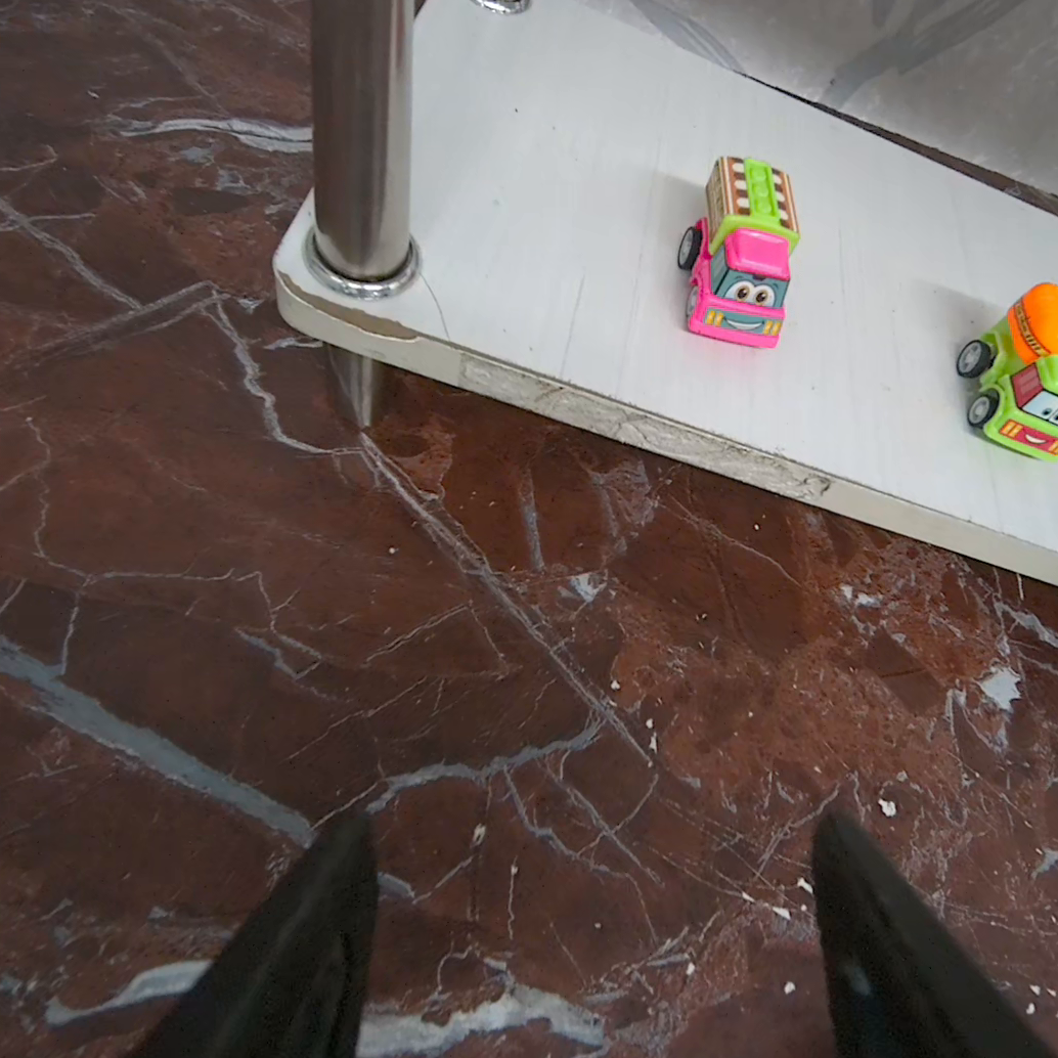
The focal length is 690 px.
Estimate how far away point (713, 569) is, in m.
0.26
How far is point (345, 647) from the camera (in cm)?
20.6
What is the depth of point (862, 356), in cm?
24.3
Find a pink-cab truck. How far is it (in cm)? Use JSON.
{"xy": [733, 255], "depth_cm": 20.4}
